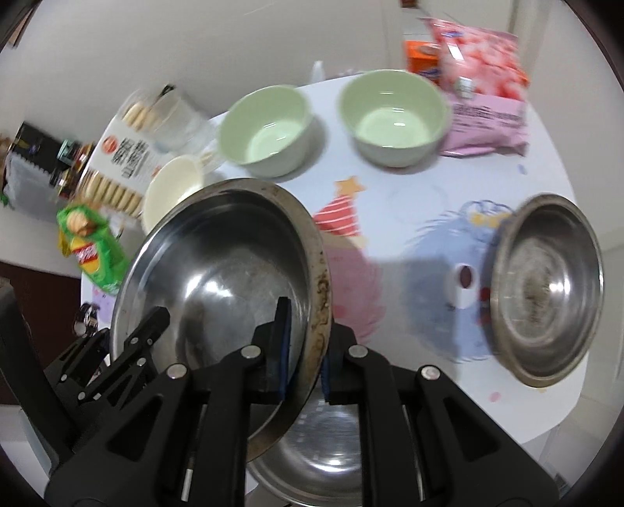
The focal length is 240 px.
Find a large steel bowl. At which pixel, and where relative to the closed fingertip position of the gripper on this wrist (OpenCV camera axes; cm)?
[222, 273], offset (-6.4, -1.4, 5.2)

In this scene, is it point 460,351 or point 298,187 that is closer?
point 460,351

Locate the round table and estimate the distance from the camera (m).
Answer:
[410,187], 0.227 m

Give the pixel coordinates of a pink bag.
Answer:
[484,86]

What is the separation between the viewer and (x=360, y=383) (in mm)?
68

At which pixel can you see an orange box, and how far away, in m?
(423,59), 0.197 m

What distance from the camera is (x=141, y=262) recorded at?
0.552 feet

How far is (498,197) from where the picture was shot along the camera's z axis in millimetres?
191

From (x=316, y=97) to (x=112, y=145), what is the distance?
300 mm

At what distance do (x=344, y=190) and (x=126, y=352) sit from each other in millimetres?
244

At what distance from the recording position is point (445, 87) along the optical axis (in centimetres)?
18.2

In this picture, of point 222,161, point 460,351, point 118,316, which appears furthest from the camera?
point 222,161

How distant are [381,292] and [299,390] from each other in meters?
0.154

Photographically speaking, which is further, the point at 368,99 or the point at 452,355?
the point at 368,99

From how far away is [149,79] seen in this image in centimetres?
65.7

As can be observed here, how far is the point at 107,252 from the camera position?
244 millimetres

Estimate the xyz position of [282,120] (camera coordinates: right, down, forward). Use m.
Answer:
(-0.025, -0.164, 0.287)

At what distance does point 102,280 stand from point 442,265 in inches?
17.15

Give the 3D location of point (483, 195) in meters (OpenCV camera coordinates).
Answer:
(0.192, -0.053, 0.198)

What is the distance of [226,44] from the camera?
0.602 meters

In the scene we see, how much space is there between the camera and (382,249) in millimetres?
224
